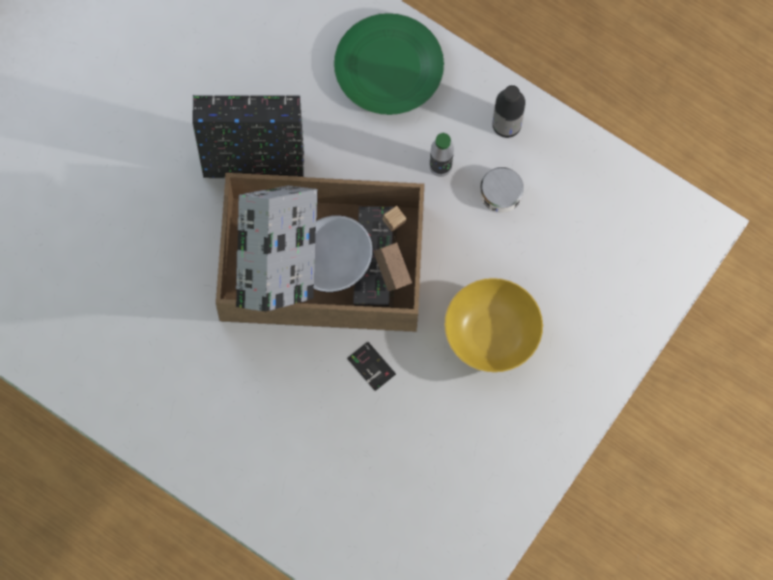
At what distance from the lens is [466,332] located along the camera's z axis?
421.5cm

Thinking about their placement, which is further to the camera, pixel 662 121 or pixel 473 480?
pixel 662 121

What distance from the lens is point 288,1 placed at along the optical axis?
4427 mm

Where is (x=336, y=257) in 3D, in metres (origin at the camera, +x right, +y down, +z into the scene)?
(-0.095, -0.062, 4.185)

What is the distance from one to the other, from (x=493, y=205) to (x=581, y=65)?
4.033 feet

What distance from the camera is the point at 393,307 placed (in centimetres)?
423.2

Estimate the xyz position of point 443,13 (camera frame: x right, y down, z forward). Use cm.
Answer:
(14.2, -68.5, 543.9)

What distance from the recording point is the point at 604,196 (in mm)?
4308

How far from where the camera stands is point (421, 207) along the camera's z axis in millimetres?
4170

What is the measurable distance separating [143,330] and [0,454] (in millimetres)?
1020

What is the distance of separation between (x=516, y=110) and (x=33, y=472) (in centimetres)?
156.6

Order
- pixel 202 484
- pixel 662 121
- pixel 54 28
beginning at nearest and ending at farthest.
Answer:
pixel 202 484 < pixel 54 28 < pixel 662 121

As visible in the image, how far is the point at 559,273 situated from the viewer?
4.260 meters

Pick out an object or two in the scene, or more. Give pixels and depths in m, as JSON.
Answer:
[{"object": "block", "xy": [394, 218], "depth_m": 4.169}, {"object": "box", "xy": [275, 247], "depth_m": 3.990}]

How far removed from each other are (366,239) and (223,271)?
0.278 m

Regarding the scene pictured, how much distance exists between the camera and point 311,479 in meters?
4.132

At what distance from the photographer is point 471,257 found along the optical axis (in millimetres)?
4267
